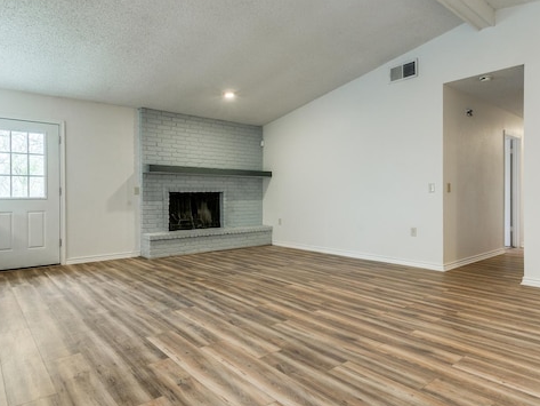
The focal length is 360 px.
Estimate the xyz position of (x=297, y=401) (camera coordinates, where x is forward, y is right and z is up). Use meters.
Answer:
(1.72, 0.13, -0.94)

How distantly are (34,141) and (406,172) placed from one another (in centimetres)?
514

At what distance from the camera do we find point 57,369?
2155 millimetres

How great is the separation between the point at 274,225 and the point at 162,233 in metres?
2.19

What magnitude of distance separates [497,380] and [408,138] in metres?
3.55

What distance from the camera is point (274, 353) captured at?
7.39 ft

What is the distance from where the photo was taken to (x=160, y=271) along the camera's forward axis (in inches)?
191

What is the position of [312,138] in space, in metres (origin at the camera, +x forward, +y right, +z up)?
(6.29, 0.75, 1.12)

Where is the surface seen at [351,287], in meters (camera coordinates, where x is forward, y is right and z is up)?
(3.78, 0.86, -0.89)

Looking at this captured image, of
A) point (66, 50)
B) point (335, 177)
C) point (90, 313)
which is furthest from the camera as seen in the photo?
point (335, 177)

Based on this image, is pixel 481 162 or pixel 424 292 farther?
pixel 481 162

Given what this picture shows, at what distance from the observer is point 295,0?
3.57 m

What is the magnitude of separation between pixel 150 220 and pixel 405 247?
13.2 ft

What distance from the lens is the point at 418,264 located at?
4705 mm

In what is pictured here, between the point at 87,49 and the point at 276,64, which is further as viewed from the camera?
the point at 276,64

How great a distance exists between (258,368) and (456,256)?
144 inches

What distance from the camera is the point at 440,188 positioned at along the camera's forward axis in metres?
4.47

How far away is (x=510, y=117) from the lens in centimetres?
572

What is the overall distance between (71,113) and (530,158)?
598 cm

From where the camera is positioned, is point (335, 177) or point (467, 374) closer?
point (467, 374)

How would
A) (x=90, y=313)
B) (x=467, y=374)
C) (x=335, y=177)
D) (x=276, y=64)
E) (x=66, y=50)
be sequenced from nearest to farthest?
(x=467, y=374) → (x=90, y=313) → (x=66, y=50) → (x=276, y=64) → (x=335, y=177)

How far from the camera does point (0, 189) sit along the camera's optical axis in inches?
198

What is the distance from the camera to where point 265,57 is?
4.66 metres
